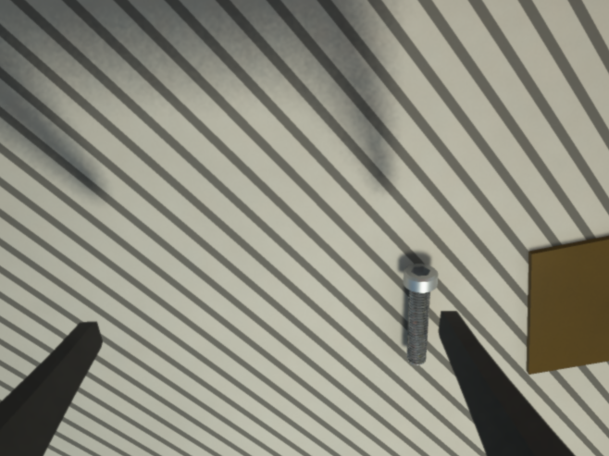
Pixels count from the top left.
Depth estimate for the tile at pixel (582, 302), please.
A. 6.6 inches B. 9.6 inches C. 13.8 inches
A
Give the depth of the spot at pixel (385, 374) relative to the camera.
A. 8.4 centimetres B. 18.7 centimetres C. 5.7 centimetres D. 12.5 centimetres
B
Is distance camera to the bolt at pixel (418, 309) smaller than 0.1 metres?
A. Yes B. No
B
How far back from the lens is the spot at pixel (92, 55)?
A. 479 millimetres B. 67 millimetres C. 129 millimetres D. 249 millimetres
C
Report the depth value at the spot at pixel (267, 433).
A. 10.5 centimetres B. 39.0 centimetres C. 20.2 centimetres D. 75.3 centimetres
C
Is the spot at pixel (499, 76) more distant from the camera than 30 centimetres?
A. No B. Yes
A
